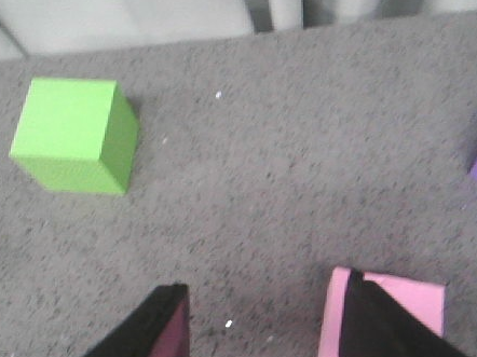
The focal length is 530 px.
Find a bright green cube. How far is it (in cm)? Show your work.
Position in the image: (77, 134)
Edge pixels: (16, 131), (136, 138)
Size in the image = √((136 - 16)² + (138 - 131)²) = 120 px
Actual size ≈ 8.3 cm
Depth = focal length × actual size / size in the image = 530 × 8.3 / 120 = 36.7 cm
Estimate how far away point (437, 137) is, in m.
0.399
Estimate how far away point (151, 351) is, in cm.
8.8
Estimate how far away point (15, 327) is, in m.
0.361
